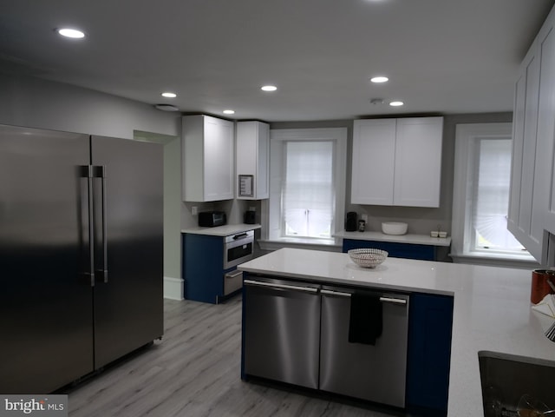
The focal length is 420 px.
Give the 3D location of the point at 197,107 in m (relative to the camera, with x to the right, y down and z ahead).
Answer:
(-0.88, -1.11, 4.57)

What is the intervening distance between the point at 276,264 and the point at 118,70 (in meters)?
1.81

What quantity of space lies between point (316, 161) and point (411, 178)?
1.37 meters

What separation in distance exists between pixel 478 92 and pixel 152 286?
3.28 meters

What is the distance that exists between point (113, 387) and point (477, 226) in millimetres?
4278

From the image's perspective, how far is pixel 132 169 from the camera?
332cm

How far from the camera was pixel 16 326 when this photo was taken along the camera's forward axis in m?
2.53

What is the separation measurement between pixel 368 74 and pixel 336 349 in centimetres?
196

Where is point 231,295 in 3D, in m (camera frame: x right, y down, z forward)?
(-0.58, 1.12, 5.34)

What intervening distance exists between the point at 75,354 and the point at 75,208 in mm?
1029

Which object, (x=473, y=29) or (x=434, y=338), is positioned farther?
(x=434, y=338)

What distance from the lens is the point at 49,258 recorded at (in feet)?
8.84

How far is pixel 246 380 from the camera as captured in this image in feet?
10.5

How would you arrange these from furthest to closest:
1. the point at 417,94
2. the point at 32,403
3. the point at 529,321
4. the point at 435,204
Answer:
the point at 435,204 > the point at 417,94 > the point at 32,403 > the point at 529,321

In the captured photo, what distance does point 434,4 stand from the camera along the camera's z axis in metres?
1.79

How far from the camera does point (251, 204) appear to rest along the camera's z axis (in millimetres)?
6105

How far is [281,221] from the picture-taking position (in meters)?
6.07

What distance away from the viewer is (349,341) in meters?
2.80

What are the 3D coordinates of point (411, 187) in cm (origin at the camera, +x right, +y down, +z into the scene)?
(159, -25, 496)

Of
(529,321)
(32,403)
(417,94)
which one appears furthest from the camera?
(417,94)

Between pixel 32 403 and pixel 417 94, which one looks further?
pixel 417 94

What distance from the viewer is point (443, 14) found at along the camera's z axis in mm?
1886
